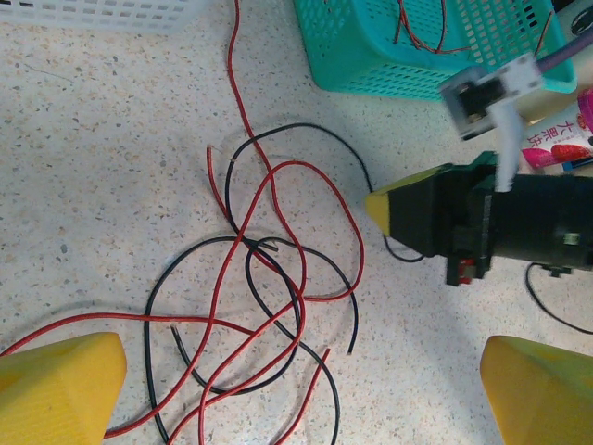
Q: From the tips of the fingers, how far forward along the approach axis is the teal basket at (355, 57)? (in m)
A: 0.247
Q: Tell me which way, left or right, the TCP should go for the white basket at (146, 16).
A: left
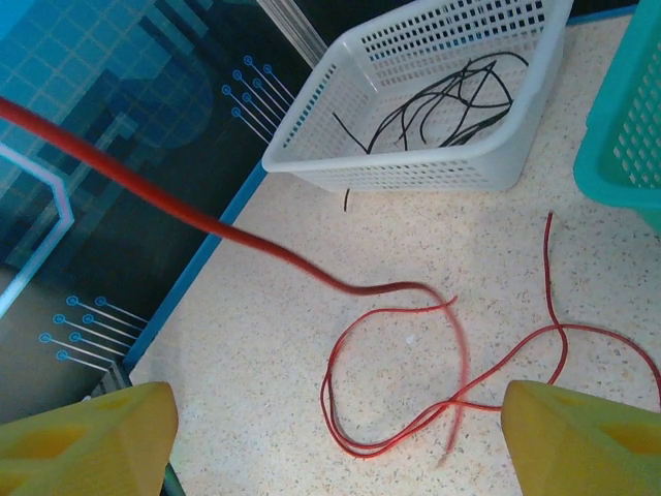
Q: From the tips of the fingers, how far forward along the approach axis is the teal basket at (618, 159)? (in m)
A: 0.197
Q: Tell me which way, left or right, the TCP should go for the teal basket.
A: right
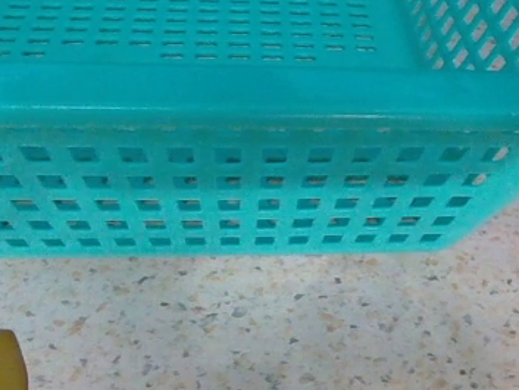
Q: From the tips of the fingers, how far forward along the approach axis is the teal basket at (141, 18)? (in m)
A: 0.207
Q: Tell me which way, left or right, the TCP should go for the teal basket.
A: left
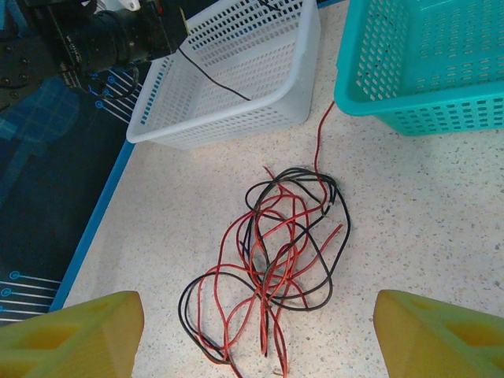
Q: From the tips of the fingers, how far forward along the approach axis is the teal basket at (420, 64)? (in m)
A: 0.335
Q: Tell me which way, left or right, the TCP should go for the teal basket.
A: right
